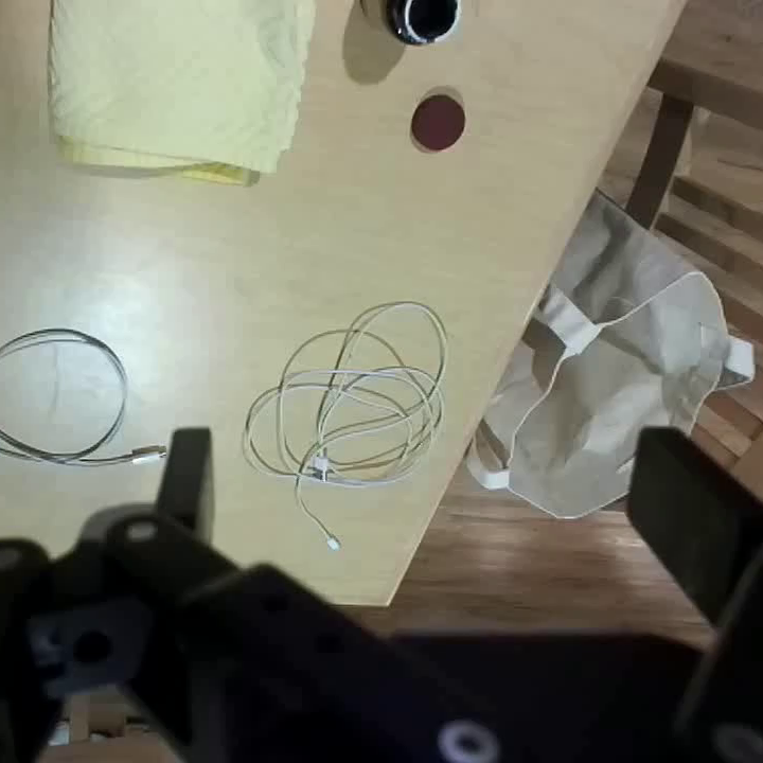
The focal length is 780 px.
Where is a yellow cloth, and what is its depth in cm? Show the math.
Pixel: (175, 72)
Edges: (50, 91), (299, 91)
Size in the image = 299 - 50 = 249 px
Real size: about 17.2 cm
Distance = focal length * real size / size in the image = 780 * 17.2 / 249 = 53.9 cm
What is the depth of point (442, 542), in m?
2.119
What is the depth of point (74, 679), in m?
0.115
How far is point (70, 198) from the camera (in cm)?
58.0
